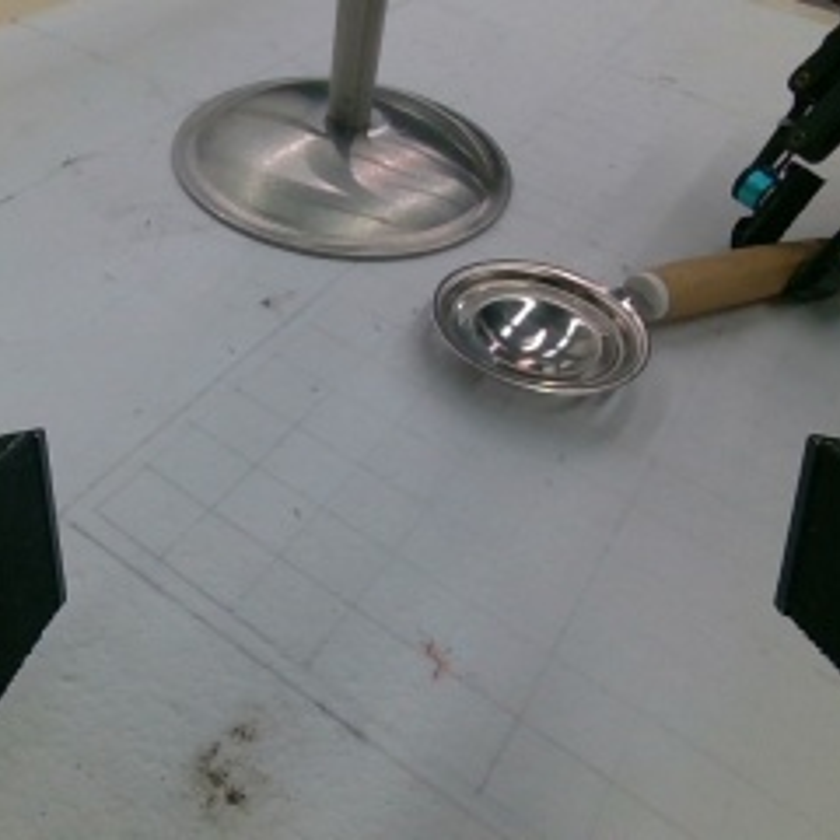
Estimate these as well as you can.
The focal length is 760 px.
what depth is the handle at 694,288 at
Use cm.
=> Estimated at 27.3 cm.
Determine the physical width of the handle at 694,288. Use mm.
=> It's about 21 mm across.
